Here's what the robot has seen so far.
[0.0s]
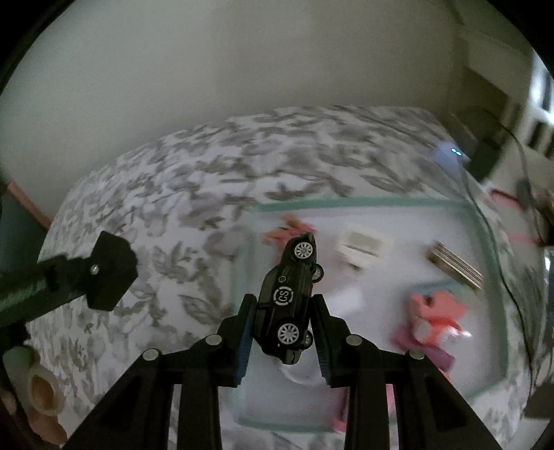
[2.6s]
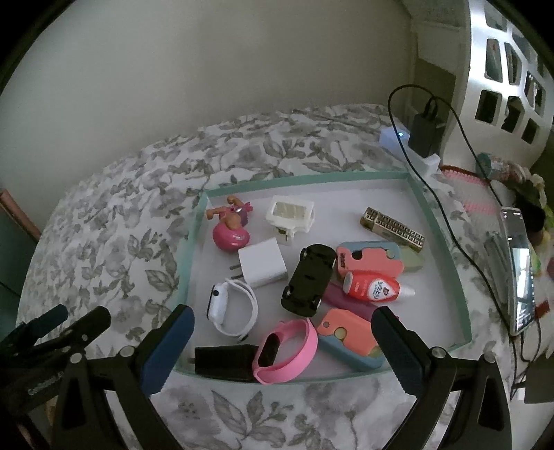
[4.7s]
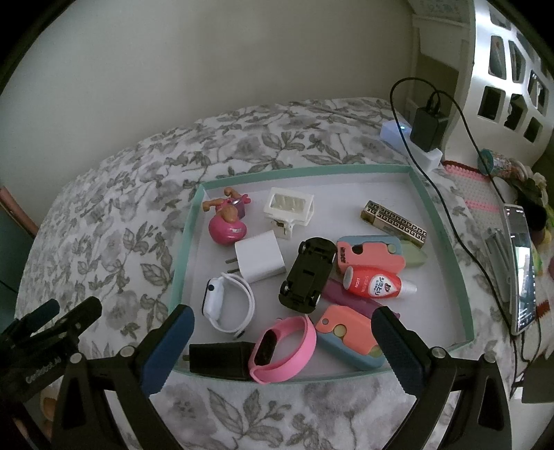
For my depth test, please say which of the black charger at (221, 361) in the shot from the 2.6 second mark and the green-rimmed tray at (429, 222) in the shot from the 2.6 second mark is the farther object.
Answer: Probably the green-rimmed tray.
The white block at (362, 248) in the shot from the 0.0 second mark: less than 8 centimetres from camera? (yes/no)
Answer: No.
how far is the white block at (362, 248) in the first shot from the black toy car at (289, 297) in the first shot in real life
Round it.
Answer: About 13 centimetres, straight-line.
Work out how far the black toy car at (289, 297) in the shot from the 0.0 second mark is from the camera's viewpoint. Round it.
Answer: About 10 centimetres.
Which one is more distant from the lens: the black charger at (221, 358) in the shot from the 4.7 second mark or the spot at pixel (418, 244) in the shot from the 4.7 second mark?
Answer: That's the spot at pixel (418, 244) in the shot from the 4.7 second mark.
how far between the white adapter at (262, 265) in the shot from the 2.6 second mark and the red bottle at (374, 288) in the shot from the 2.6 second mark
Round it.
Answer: About 11 centimetres, straight-line.
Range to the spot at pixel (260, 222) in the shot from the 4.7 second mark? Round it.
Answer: Around 26 centimetres.
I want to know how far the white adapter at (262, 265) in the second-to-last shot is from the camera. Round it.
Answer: Looks like 21 centimetres.
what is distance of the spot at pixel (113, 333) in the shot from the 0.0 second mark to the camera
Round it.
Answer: 22 centimetres from the camera.
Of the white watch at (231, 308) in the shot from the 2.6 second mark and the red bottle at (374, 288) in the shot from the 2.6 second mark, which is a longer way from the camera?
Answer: I think the white watch.
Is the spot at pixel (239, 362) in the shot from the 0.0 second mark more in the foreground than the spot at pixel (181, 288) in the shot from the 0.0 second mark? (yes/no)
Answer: Yes.
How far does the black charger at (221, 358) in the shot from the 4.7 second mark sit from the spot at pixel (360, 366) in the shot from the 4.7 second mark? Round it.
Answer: Best guess: 12 centimetres.
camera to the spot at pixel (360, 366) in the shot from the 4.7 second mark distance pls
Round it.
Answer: Around 15 centimetres.
